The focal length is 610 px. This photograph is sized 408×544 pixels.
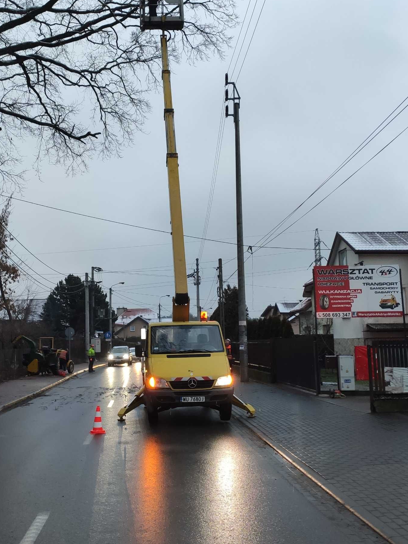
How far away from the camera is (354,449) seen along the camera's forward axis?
9340 millimetres

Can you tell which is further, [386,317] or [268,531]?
[386,317]

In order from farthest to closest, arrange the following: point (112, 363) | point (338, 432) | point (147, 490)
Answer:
point (112, 363) → point (338, 432) → point (147, 490)

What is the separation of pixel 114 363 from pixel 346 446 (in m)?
40.3

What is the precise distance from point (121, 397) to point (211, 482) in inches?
478

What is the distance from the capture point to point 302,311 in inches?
1969

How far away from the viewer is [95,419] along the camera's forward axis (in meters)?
11.3

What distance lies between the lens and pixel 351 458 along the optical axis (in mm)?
8713

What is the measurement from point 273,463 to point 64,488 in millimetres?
3039

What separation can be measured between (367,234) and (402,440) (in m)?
26.5

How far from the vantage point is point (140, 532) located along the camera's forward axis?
5.46 meters

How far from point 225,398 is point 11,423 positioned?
16.2ft

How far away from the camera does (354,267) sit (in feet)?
73.4

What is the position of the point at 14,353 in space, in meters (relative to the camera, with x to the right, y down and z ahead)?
(-9.93, 4.26, 31.54)

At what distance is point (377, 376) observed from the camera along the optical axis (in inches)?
548

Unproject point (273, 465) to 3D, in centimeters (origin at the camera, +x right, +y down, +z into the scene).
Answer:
(95, 266, 845)

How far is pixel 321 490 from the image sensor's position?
278 inches

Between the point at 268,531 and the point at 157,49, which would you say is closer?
the point at 268,531

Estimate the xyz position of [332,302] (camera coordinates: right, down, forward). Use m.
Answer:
(4.35, 1.04, 20.91)

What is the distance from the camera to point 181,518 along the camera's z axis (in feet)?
19.5

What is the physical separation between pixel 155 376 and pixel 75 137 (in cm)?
986

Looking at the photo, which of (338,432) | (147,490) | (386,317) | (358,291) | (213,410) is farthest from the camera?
(386,317)
